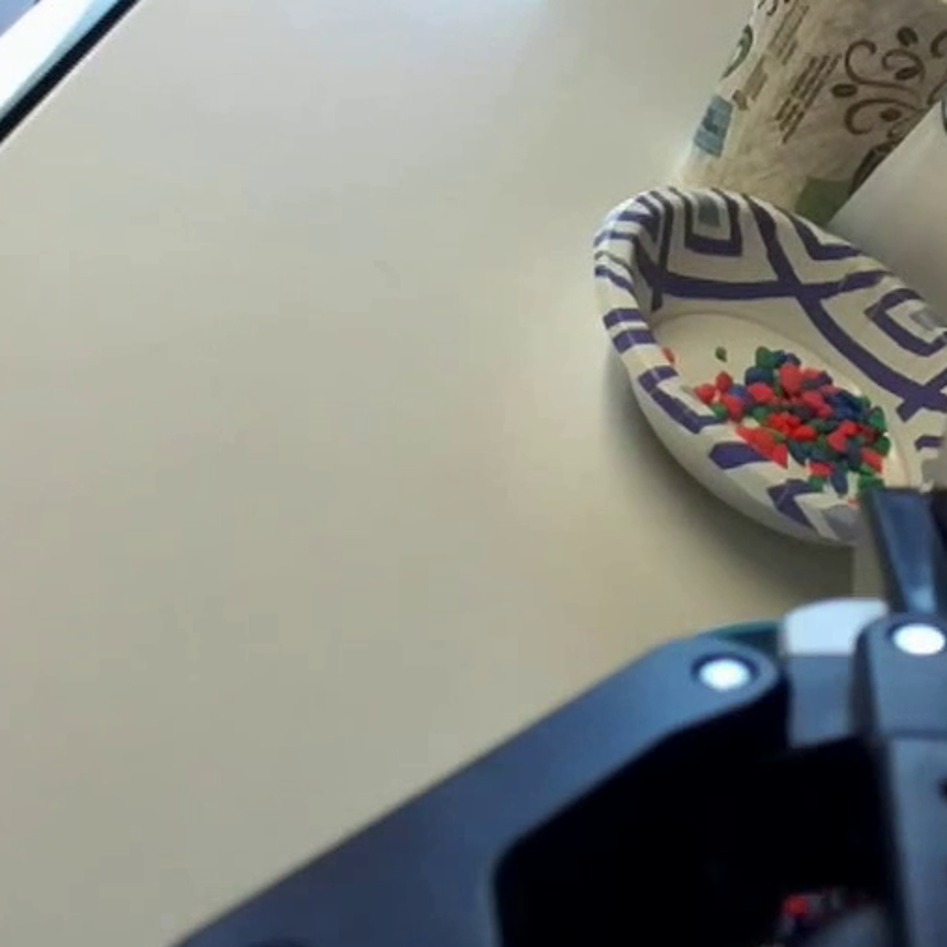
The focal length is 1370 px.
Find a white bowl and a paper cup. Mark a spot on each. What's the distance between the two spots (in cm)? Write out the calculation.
White bowl: pixel (721, 277), depth ≈ 45.2 cm
Paper cup: pixel (880, 12), depth ≈ 44.3 cm
Offset in the image plane ≈ 9.9 cm
Depth offset = 45.2 − 44.3 = 0.9 cm
Straight-line distance = √(offset in the image plane² + depth offset²) = √(9.9² + 0.9²) = 9.9 cm
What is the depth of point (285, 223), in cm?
38.0
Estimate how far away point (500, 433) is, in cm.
36.5
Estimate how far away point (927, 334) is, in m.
0.459
